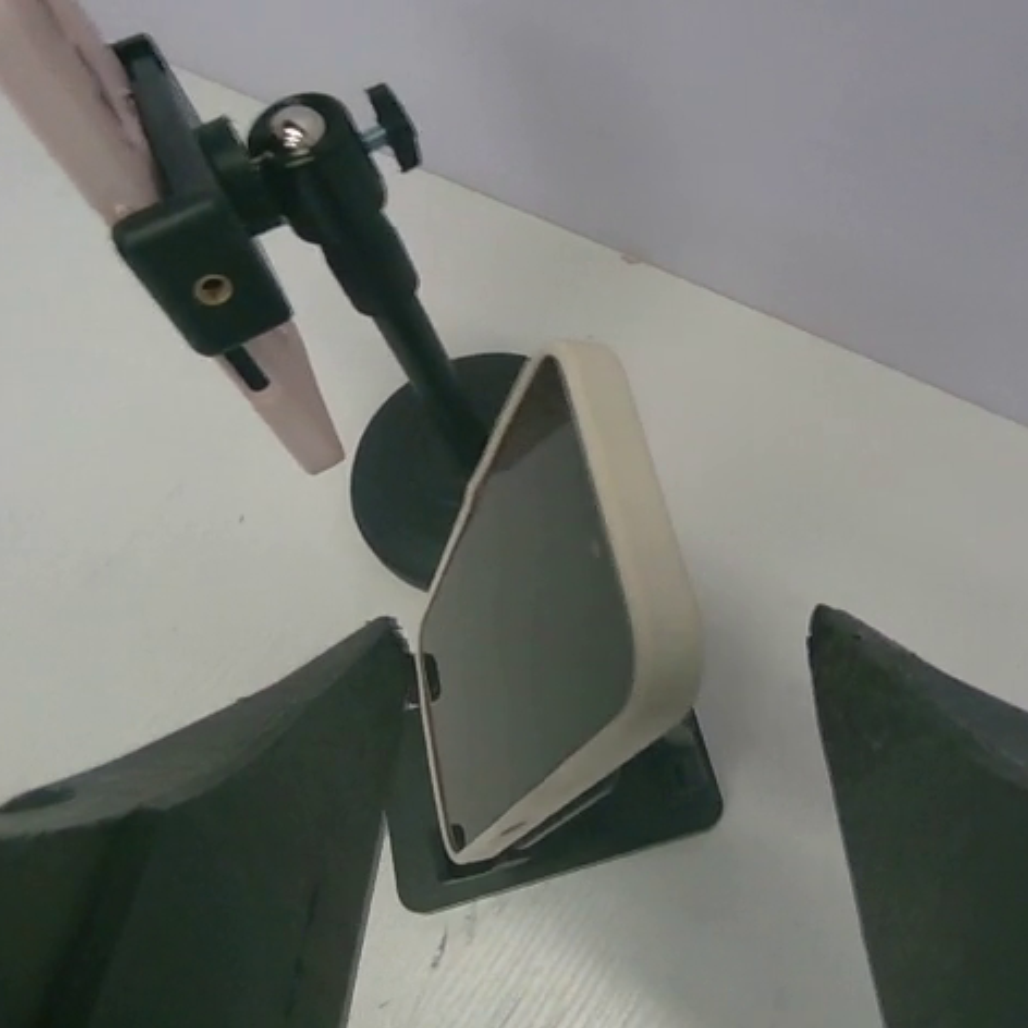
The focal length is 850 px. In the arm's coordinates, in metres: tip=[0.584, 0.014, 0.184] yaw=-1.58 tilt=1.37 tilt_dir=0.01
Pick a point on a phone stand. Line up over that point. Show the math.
Phone stand: at (301, 173)
Going straight down, the gripper lands at: (657, 804)
Error right in the picture ≈ -0.074 m
Error up in the picture ≈ 0.116 m
Picture right, in the arm's axes = (cos(yaw), sin(yaw)) = (cos(-1.58), sin(-1.58)) = (-0.009, -1.000)
Picture up, in the arm's axes = (-sin(yaw), cos(yaw)) = (1.000, -0.009)
Move = error right × picture right + error up × picture up = -0.074 × (-0.009, -1.000) + 0.116 × (1.000, -0.009) = (0.117, 0.073) m
Target = tip + move = (0.584, 0.014) + (0.117, 0.073) = (0.701, 0.087) m
Distance to move = √(0.117² + 0.073²) = 0.138 m
Lined up before moving (within 0.02 m)? 0.138 ≥ 0.02, so no
